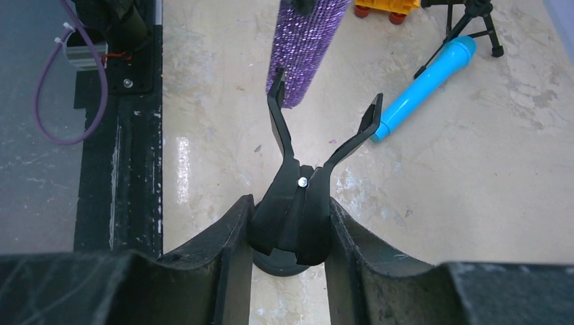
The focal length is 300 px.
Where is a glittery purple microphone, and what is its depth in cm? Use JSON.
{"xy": [304, 30], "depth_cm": 16.7}
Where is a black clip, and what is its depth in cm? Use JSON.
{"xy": [290, 223], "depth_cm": 11.8}
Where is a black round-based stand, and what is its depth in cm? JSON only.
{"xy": [277, 264], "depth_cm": 37.9}
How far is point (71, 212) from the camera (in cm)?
39.6
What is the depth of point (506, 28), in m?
0.528
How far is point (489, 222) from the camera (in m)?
0.424
